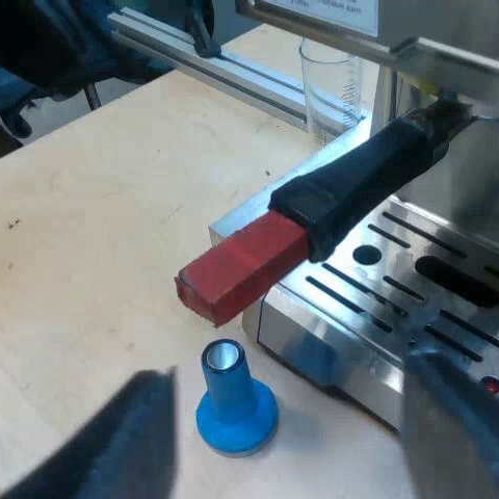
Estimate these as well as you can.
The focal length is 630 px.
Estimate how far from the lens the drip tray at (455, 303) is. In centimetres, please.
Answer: 38.1 cm
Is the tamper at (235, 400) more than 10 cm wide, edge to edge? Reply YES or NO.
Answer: NO
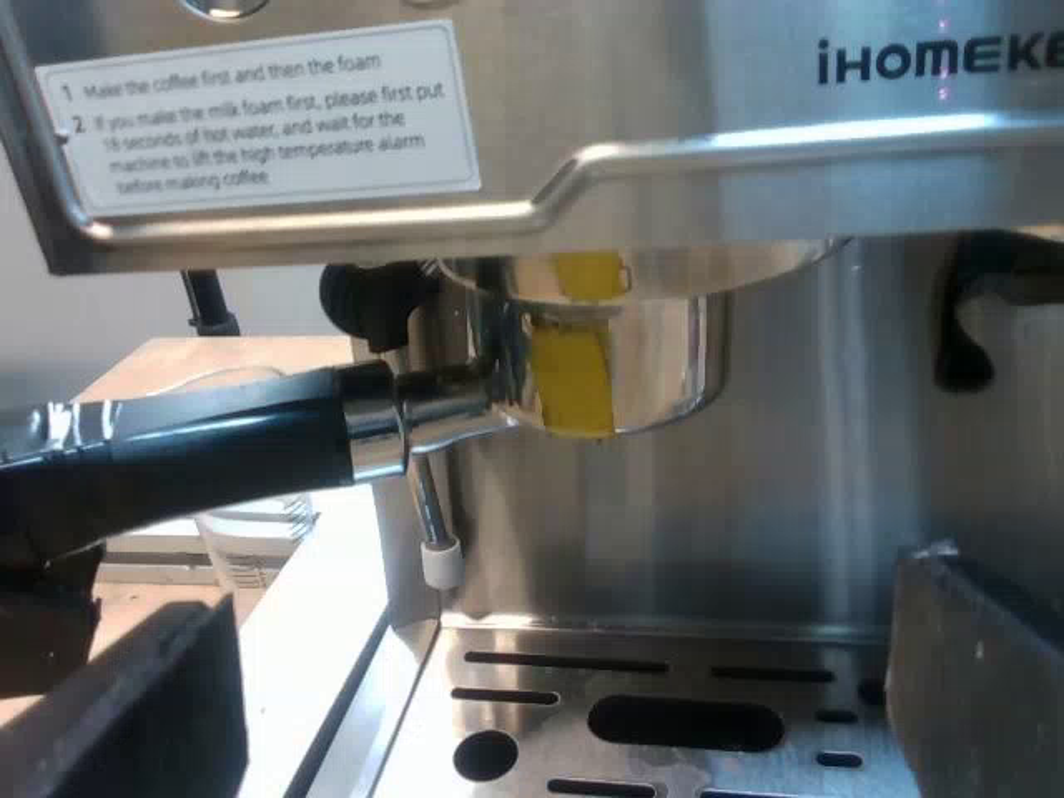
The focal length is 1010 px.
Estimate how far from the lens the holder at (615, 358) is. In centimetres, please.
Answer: 21.9 cm
